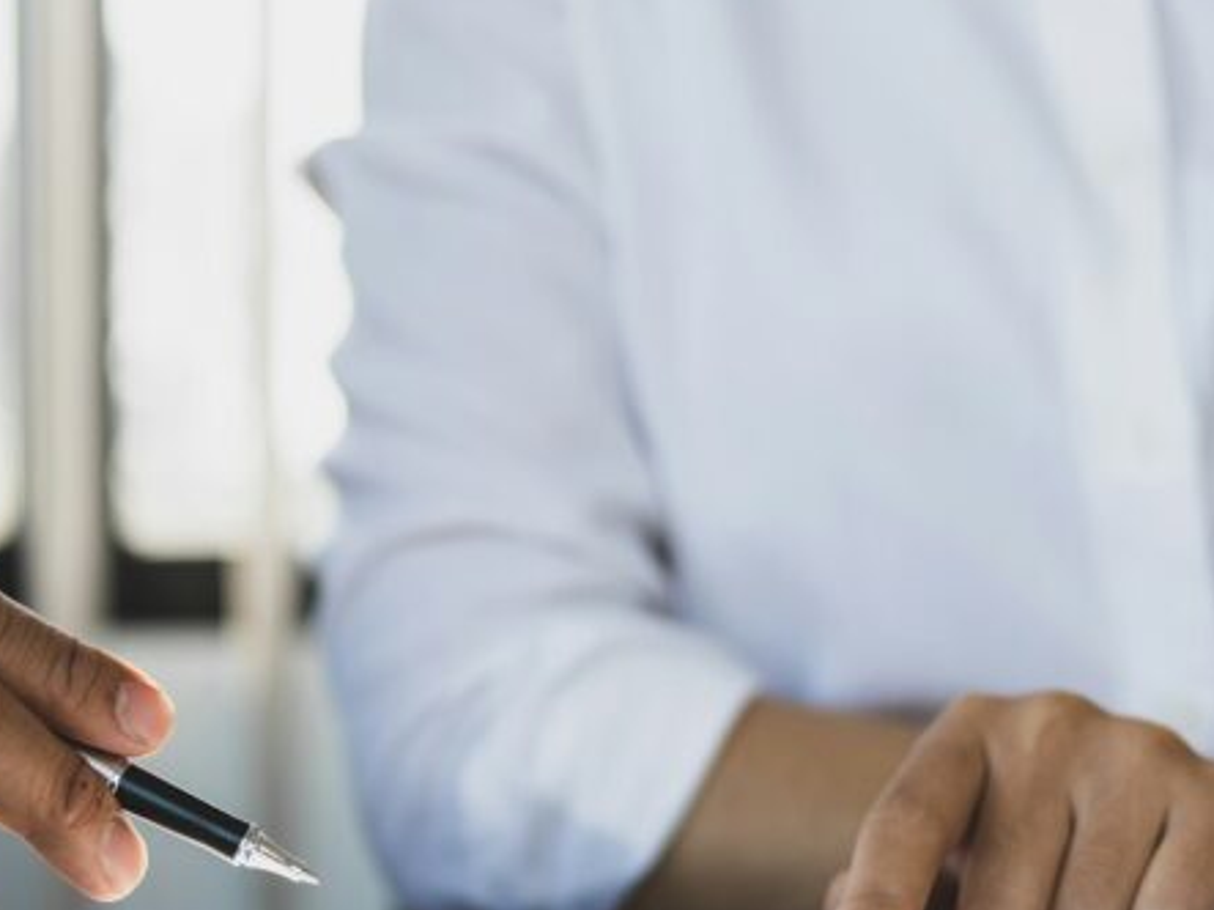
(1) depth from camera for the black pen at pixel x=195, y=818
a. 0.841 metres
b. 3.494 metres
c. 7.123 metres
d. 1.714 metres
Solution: a
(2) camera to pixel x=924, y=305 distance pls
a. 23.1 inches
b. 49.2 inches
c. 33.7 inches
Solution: b
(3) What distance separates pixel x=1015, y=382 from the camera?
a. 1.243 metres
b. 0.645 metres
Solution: a
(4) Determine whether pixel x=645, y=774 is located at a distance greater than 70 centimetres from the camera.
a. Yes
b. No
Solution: a
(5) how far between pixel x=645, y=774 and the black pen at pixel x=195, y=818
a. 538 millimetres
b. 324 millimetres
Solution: b
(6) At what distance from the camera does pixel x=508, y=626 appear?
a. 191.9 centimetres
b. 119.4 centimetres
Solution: b
